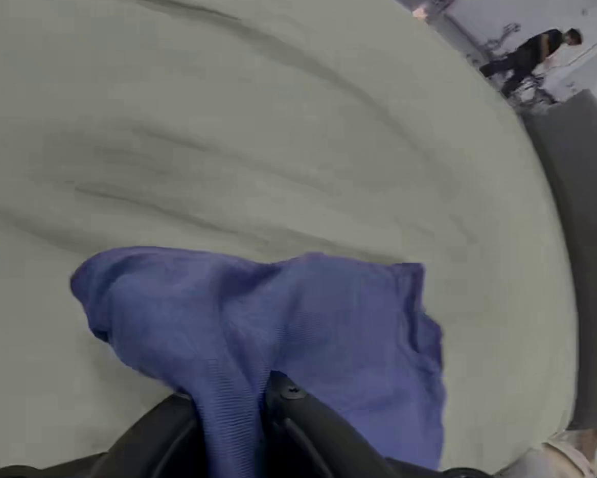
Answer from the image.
shallower of the spot at pixel (194, 128) and the spot at pixel (92, 154) - the spot at pixel (92, 154)
camera proximity the spot at pixel (396, 149) vs the spot at pixel (423, 47) - the spot at pixel (396, 149)
the spot at pixel (423, 47) distance from the spot at pixel (396, 149) - 615 mm
3D distance between the spot at pixel (282, 167) and the spot at pixel (81, 148) - 183 mm
